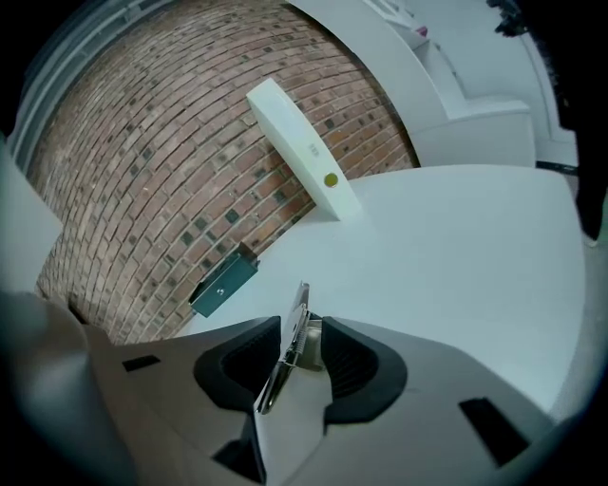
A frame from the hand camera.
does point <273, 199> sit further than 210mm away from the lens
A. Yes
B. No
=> A.
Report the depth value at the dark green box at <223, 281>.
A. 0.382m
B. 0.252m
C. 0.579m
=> A.
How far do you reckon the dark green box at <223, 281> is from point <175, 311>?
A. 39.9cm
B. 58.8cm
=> A.
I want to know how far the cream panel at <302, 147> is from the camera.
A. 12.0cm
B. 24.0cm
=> B.
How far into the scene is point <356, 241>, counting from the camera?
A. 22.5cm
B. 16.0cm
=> A.
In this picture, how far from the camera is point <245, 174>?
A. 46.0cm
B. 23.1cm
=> A.
